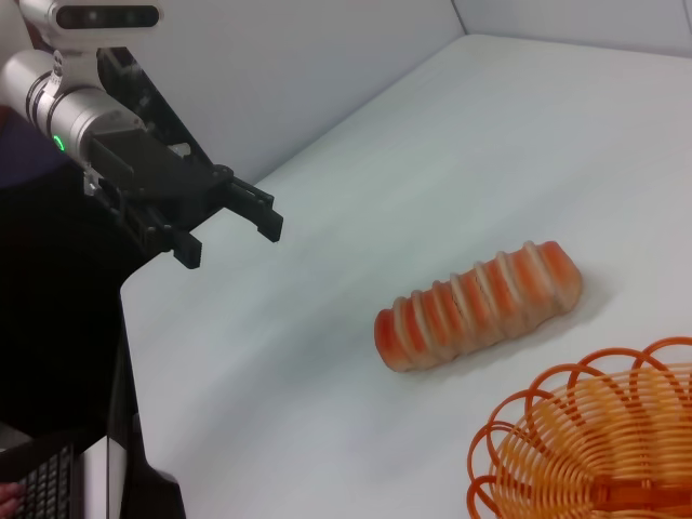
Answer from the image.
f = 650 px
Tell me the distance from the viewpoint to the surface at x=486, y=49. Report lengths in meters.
Roughly 0.903 meters from the viewpoint.
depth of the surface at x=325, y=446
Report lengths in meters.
Its depth is about 0.492 meters.
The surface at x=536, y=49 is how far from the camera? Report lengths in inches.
That's 32.1 inches.
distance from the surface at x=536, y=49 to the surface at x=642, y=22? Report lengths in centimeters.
They're about 17.9 centimeters apart.
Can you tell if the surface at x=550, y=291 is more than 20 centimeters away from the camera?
yep
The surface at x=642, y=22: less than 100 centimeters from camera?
yep
